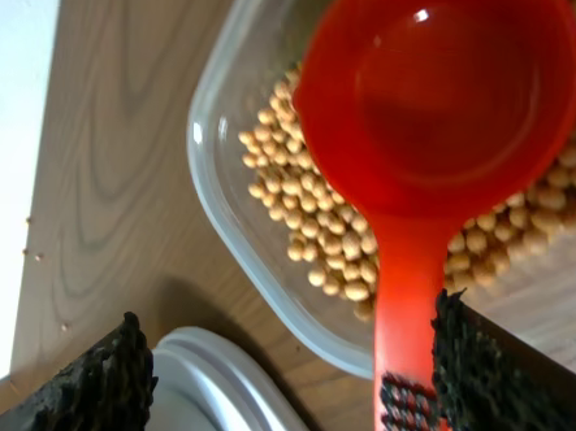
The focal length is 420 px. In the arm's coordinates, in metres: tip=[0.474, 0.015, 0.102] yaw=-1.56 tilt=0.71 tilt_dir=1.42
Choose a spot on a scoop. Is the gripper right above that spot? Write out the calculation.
Scoop: at (450, 75)
Going straight down, the gripper lands at: (451, 215)
Offset right in the image ≈ 0.012 m
Offset up in the image ≈ 0.059 m
Image right, in the arm's axes = (cos(yaw), sin(yaw)) = (cos(-1.56), sin(-1.56)) = (0.011, -1.000)
Image up, in the arm's axes = (-sin(yaw), cos(yaw)) = (1.000, 0.011)
Move = offset right × image right + offset up × image up = 0.012 × (0.011, -1.000) + 0.059 × (1.000, 0.011) = (0.059, -0.011) m
Target = tip + move = (0.474, 0.015) + (0.059, -0.011) = (0.533, 0.004) m
Length of the move = √(0.059² + (-0.011)²) = 0.060 m
Lined up (within 0.02 m)? 0.060 ≥ 0.02, so no
